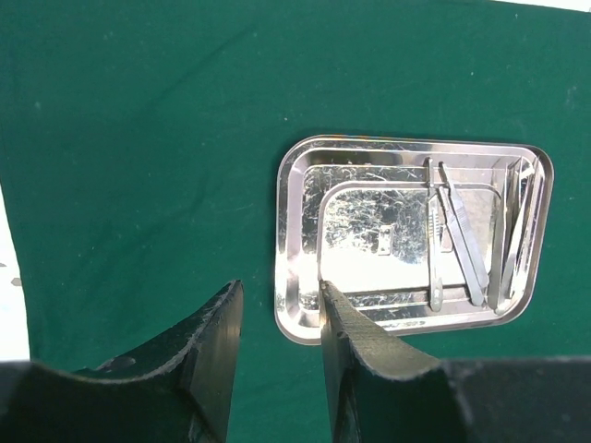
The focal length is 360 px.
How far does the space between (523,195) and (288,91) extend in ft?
0.751

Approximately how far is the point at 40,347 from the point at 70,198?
109 millimetres

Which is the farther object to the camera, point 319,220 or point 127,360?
point 319,220

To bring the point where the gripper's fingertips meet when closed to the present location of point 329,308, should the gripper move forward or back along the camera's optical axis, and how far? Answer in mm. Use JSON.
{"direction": "back", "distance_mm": 39}

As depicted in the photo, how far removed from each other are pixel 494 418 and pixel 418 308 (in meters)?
0.308

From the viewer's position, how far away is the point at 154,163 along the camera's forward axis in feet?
0.807

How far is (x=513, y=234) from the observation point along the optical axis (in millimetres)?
328

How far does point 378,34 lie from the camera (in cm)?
26.5

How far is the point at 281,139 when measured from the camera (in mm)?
263

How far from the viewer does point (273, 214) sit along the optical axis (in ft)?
0.894

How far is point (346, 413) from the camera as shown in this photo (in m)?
0.076

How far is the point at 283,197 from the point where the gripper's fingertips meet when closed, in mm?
130

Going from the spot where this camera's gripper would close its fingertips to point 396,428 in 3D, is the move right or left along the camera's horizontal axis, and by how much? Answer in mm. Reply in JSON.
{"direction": "right", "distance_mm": 22}

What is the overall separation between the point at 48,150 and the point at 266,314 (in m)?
0.189

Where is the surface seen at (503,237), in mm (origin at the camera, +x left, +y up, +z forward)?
(-185, -12, 328)

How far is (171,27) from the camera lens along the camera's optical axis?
23.2 cm

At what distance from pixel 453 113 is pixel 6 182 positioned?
0.326 m

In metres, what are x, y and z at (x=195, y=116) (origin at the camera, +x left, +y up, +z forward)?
(0.073, 0.074, 0.246)

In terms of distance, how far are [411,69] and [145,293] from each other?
0.262m

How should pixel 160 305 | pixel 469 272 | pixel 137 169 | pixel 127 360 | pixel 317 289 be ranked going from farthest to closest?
pixel 469 272 > pixel 317 289 > pixel 160 305 > pixel 137 169 > pixel 127 360

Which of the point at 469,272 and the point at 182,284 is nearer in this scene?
the point at 182,284

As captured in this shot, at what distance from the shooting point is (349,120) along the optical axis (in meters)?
0.273

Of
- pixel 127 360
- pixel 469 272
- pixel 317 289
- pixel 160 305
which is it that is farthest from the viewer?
pixel 469 272

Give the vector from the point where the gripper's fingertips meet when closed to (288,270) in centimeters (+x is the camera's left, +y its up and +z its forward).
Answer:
(0.2, -1.2, 13.4)

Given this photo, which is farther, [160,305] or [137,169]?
[160,305]

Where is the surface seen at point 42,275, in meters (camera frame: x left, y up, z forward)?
(0.176, -0.035, 0.243)

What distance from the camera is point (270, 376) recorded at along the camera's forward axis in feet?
0.977
